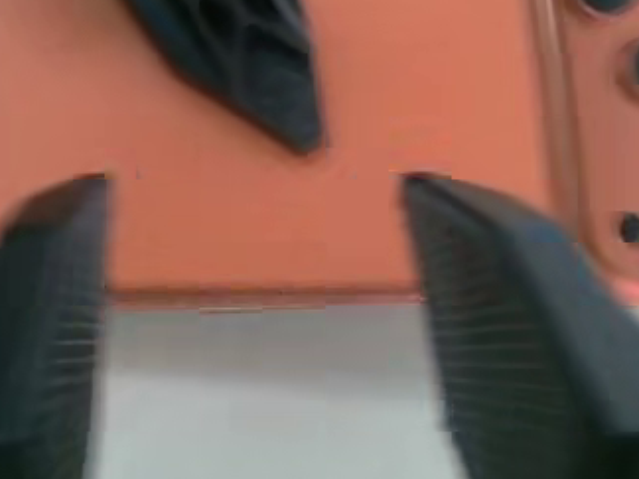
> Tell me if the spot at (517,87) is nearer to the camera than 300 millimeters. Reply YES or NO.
YES
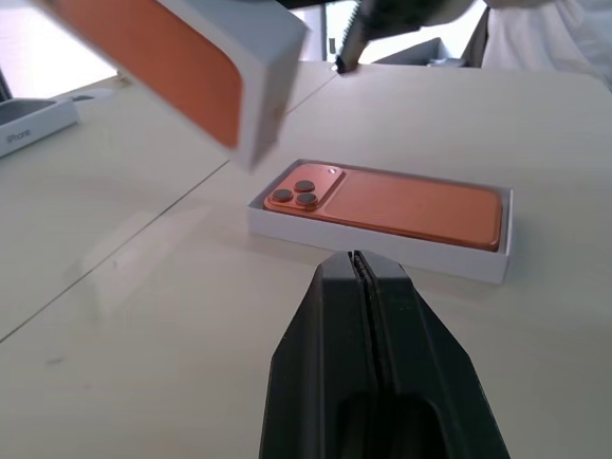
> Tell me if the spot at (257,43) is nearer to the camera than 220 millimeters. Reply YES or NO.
YES
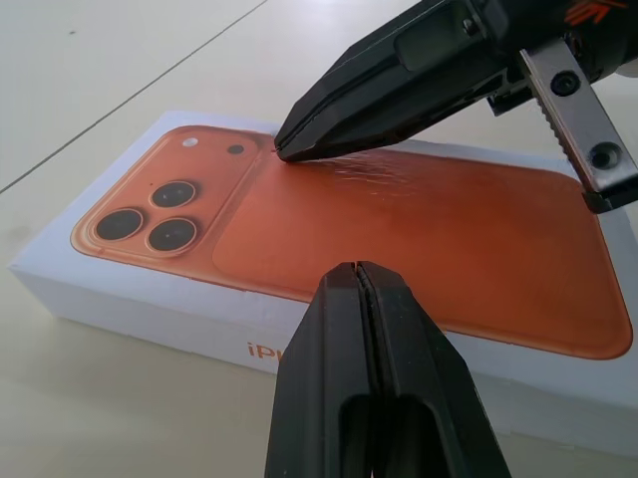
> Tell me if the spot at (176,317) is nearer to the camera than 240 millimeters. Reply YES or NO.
YES
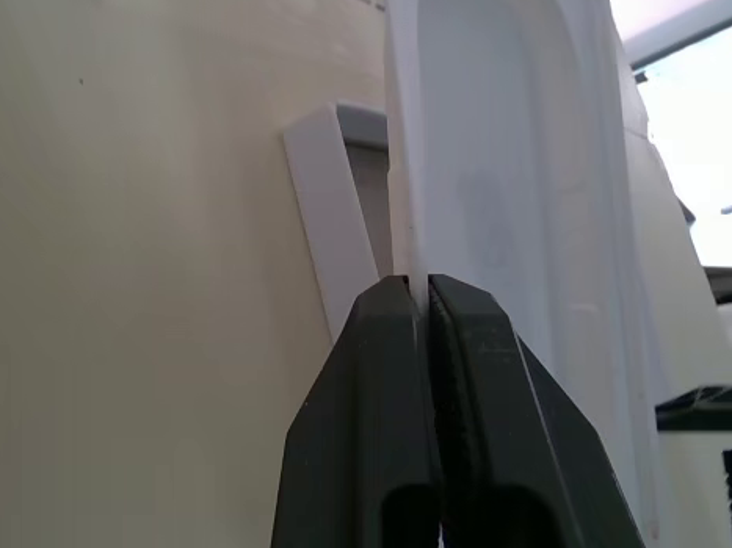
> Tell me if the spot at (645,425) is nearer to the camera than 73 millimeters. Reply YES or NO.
NO
